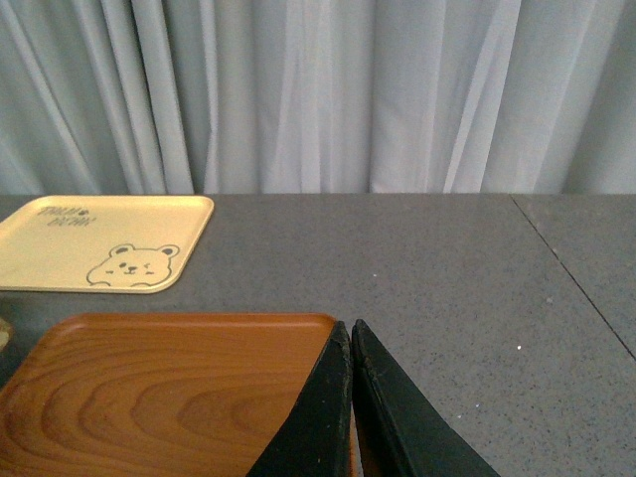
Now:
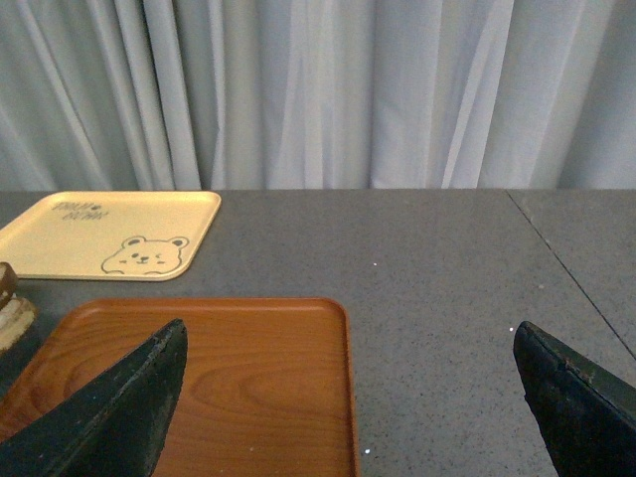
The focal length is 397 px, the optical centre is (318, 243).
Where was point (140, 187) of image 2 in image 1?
[130, 190]
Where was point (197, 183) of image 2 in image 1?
[189, 186]
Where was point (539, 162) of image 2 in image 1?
[544, 166]
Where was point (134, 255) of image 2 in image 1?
[122, 265]
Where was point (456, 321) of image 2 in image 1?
[461, 338]
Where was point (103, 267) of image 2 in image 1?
[89, 278]
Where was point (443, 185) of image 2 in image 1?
[445, 189]
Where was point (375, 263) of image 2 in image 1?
[374, 274]
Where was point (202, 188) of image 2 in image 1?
[194, 192]
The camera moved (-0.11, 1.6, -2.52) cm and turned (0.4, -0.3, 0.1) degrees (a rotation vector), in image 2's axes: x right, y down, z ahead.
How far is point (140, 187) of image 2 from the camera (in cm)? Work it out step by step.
Match in image 1: (130, 190)
Lens distortion: small
Corrected for the turn = (130, 190) rotated by (-0.4, 0.3, -0.1) degrees = (133, 193)
Parallax in x = 133 - 140 = -7 px, too small to triangulate
Estimated depth: about 70.7 cm
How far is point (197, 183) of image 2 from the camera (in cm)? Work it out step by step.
Match in image 1: (189, 186)
Lens distortion: small
Corrected for the turn = (189, 186) rotated by (-0.4, 0.3, -0.1) degrees = (191, 189)
Parallax in x = 191 - 197 = -6 px, too small to triangulate
Estimated depth: about 70.6 cm
